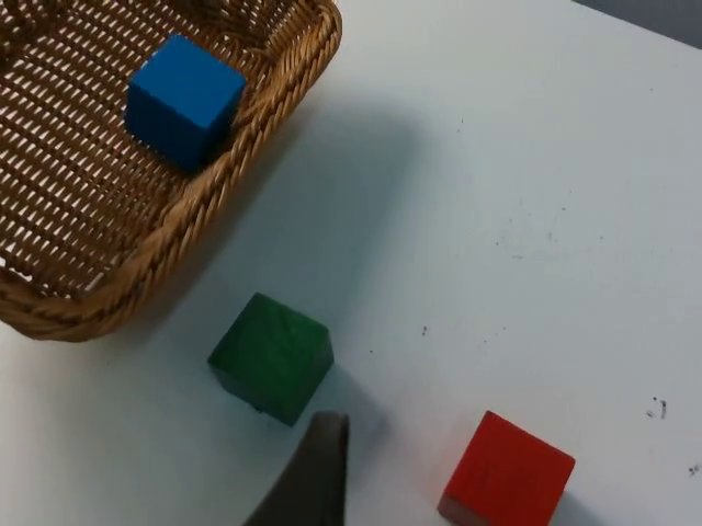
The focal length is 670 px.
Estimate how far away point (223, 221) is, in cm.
46.3
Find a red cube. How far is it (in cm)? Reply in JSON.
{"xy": [508, 475], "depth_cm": 32.8}
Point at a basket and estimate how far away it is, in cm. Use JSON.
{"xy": [252, 121], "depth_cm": 41.0}
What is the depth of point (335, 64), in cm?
53.2
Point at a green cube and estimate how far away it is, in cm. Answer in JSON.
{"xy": [271, 356], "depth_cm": 36.1}
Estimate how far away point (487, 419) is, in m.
0.34
